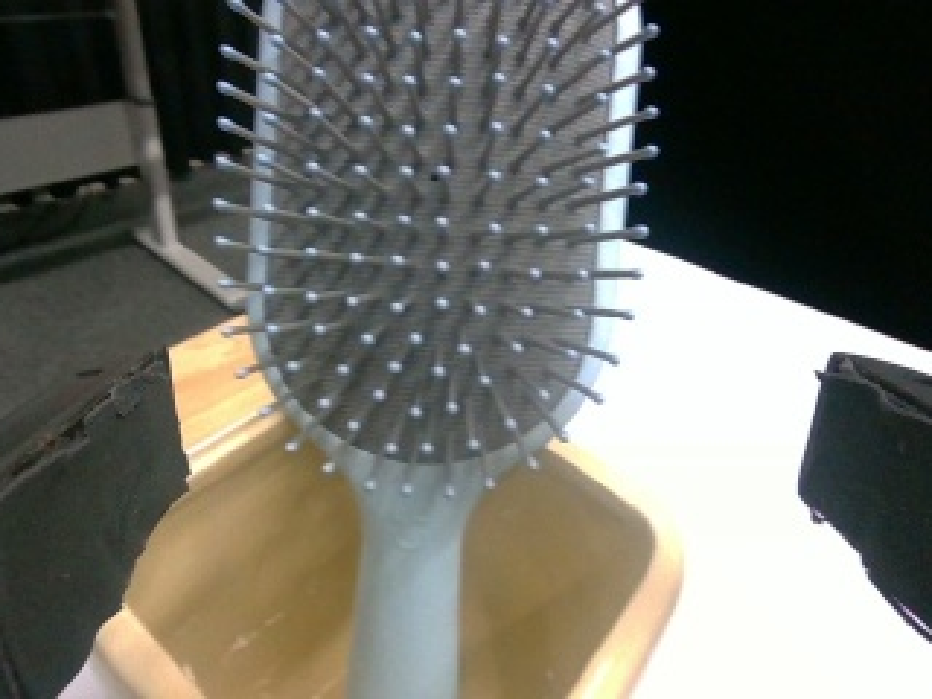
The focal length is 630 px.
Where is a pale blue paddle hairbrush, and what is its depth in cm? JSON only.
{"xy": [435, 246], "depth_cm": 9.6}
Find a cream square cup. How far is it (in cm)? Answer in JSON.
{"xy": [586, 583], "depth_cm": 13.6}
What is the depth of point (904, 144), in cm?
56.8
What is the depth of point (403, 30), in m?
0.107
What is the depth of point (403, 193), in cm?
11.1
